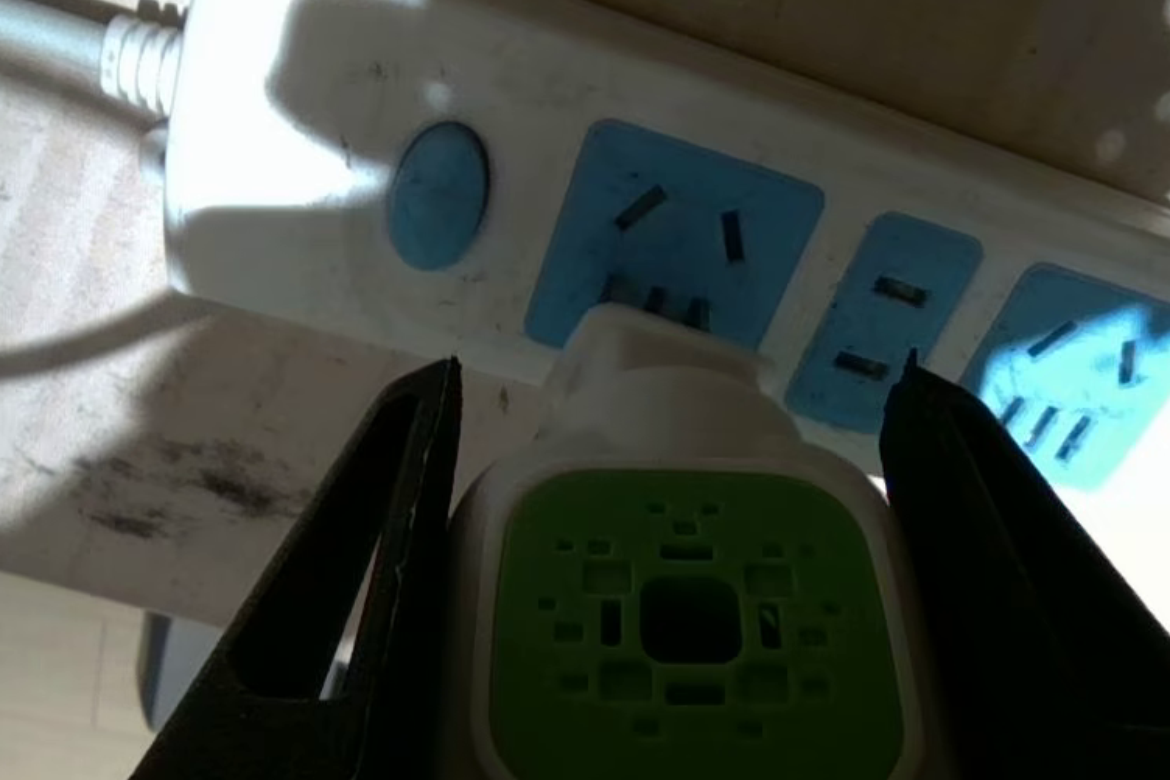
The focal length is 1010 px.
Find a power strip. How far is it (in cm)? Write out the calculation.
Position in the image: (473, 158)
Opposite edges: (181, 71), (1158, 411)
Apparent span = √((1158 − 181)² + (411 − 71)²) = 1034 px
Real span ≈ 16.4 cm
Depth = focal length × real span ÷ apparent span = 1010 × 16.4 ÷ 1034 = 16.0 cm
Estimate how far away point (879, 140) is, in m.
0.15
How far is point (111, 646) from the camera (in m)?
1.25
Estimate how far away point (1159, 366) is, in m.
0.17
